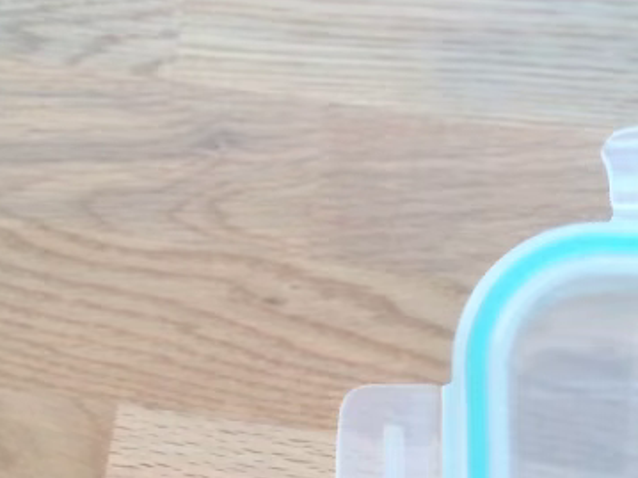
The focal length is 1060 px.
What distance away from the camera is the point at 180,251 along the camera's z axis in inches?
12.76

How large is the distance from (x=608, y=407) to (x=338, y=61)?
13.5 cm

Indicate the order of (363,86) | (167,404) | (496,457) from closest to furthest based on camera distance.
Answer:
(496,457) → (167,404) → (363,86)

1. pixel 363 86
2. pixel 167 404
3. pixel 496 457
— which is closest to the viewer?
pixel 496 457

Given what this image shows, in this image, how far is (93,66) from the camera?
334 millimetres

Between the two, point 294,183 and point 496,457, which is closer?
point 496,457

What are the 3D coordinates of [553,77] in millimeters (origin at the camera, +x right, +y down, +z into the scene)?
(74, -51, 342)

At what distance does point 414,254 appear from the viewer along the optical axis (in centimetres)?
32.8

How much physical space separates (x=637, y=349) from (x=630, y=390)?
0.041 ft

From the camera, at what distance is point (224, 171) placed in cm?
33.0

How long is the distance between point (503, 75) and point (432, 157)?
3.6cm

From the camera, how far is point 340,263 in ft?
1.070

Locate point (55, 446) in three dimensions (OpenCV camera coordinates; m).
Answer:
(-0.077, 0.061, 0.311)

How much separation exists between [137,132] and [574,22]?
0.144 metres

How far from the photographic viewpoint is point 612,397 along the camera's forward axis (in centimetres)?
32.3

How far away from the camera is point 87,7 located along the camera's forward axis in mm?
338

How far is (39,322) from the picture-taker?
0.318 meters

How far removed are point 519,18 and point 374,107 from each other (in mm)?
56

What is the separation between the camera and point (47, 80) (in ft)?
1.090

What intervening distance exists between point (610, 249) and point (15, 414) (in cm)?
17.5

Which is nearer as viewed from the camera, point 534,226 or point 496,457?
point 496,457

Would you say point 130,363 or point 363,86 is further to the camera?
point 363,86

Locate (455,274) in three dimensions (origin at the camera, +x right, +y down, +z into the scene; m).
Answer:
(0.042, 0.011, 0.328)
